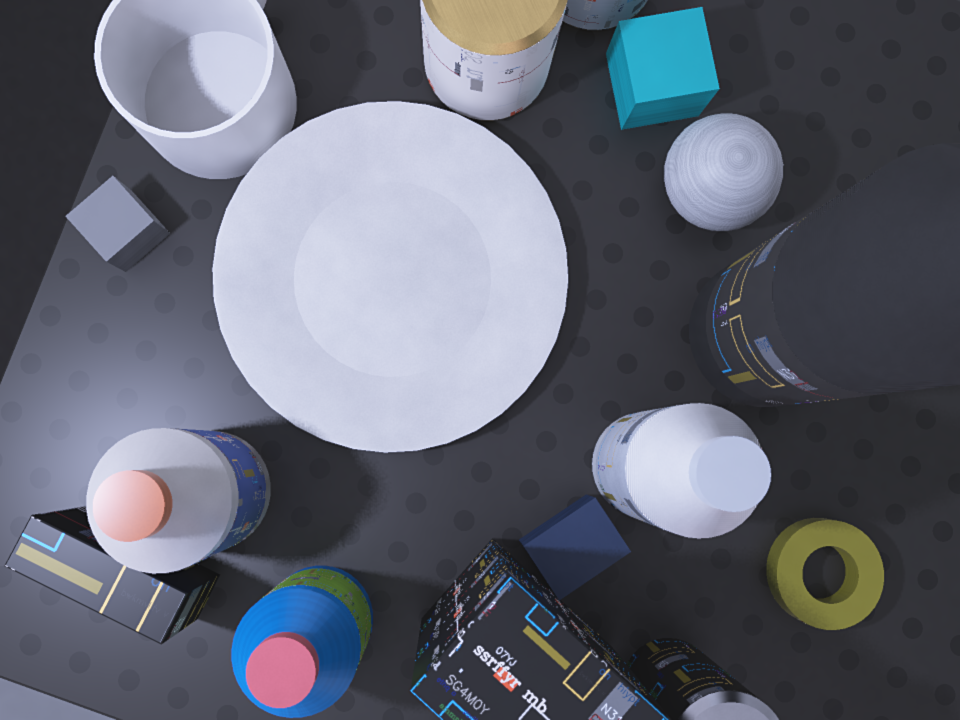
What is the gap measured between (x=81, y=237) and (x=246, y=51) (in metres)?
0.14

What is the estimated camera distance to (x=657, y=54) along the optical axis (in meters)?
0.56

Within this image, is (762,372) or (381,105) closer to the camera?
(762,372)

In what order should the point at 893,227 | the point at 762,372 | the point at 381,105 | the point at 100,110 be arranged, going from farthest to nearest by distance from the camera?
the point at 100,110, the point at 381,105, the point at 762,372, the point at 893,227

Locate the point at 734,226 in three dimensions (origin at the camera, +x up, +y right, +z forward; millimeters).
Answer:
(74, 141, 567)

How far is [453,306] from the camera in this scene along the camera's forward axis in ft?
1.95

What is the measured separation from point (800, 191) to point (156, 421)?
0.40 m

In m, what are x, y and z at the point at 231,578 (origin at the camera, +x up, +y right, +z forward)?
(-0.124, -0.141, 0.580)

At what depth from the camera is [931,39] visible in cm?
62.0

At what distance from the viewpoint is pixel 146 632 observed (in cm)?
50.4

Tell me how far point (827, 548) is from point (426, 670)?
0.28 meters

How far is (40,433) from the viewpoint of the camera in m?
0.58

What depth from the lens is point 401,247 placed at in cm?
59.5

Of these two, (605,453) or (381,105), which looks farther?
(381,105)

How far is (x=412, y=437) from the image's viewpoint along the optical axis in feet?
1.88

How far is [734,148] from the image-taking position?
0.54 meters

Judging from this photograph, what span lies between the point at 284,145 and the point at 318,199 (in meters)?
0.04
